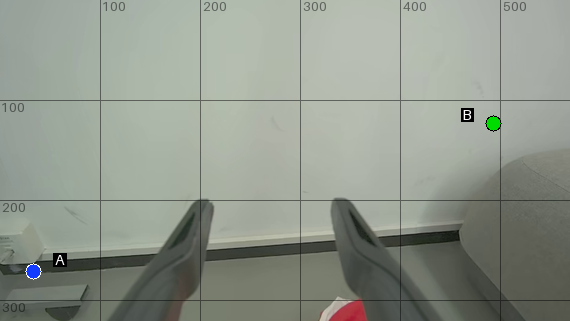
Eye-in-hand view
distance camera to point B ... 691 millimetres
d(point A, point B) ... 1181 millimetres
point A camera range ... 670 millimetres
